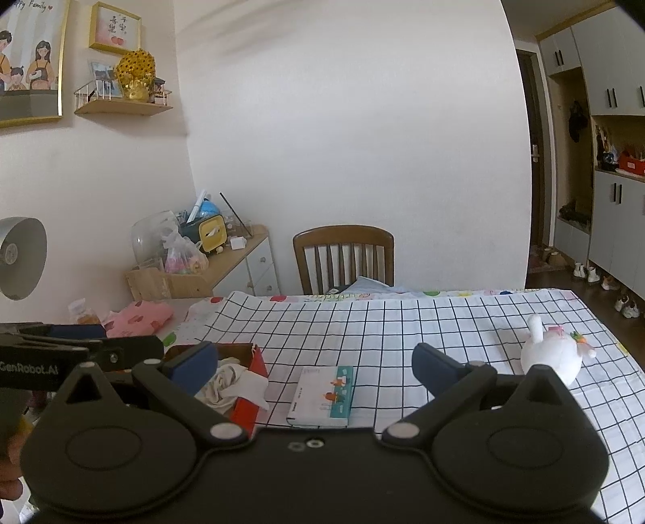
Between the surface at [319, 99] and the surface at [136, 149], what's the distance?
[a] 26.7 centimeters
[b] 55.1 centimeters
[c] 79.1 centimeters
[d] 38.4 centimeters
[c]
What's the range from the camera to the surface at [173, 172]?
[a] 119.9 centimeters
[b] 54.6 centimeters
[a]
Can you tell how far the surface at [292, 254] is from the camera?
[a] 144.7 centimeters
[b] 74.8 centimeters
[a]
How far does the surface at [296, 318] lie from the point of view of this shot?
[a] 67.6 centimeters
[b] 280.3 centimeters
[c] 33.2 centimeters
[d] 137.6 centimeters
[a]
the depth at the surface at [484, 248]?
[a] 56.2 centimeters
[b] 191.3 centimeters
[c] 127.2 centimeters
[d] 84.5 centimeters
[c]
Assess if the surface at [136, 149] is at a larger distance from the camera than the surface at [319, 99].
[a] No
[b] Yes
[a]
